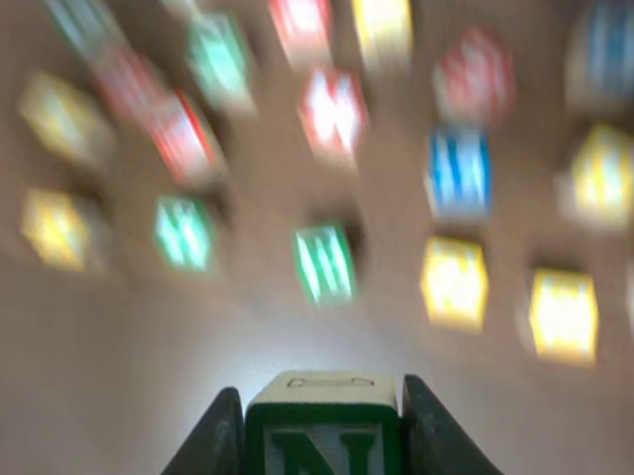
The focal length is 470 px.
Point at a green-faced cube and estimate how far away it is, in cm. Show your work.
Position in the image: (324, 261)
Opposite edges: (298, 270), (352, 260)
Size in pixels = √((352 − 298)² + (270 − 260)²) = 55 px
Actual size ≈ 3.2 cm
Distance from the camera = focal length × actual size ÷ size in pixels = 470 × 3.2 ÷ 55 = 27.3 cm
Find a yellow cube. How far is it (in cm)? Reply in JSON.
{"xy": [563, 304], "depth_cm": 25.4}
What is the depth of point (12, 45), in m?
0.346
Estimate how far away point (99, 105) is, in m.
0.332
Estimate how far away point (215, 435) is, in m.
0.074
